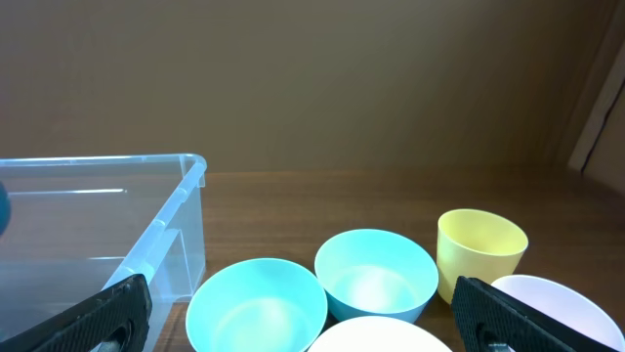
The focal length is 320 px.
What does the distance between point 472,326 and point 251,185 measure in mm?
518

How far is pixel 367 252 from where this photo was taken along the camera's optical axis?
370mm

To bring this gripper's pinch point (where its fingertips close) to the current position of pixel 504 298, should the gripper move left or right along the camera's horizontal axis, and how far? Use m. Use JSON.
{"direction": "right", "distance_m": 0.047}

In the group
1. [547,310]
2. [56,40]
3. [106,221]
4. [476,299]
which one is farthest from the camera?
[56,40]

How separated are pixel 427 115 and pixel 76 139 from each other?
26.29 inches

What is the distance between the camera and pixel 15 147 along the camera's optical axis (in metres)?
0.59

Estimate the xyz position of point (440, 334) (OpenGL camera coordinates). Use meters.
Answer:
(0.124, -0.151, -0.296)

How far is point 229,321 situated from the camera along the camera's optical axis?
0.30 meters

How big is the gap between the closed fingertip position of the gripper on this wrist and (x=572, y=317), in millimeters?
245

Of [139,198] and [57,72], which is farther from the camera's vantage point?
[57,72]

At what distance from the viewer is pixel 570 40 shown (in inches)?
22.18

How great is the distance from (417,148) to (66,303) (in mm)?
594

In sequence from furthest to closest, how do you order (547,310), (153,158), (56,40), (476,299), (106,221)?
1. (56,40)
2. (106,221)
3. (153,158)
4. (547,310)
5. (476,299)

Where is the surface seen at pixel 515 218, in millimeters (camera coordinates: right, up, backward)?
(310, -66, -474)

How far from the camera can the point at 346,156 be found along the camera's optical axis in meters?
0.64

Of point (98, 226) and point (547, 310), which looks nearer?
point (547, 310)

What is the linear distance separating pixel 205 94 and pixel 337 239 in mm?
376

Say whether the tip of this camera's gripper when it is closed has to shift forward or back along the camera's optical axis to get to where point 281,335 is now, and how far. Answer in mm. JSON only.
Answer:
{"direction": "forward", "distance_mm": 199}

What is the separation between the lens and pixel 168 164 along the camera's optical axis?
338mm

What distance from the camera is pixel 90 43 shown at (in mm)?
523

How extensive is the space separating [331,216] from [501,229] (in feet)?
0.76

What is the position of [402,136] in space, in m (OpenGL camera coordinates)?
(0.184, 0.076, -0.625)

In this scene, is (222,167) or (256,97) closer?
(256,97)

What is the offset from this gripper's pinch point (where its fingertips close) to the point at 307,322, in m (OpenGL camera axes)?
(-0.002, -0.105, -0.206)

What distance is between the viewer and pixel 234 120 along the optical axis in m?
0.59

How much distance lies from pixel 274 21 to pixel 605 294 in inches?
22.35

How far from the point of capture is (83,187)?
0.35m
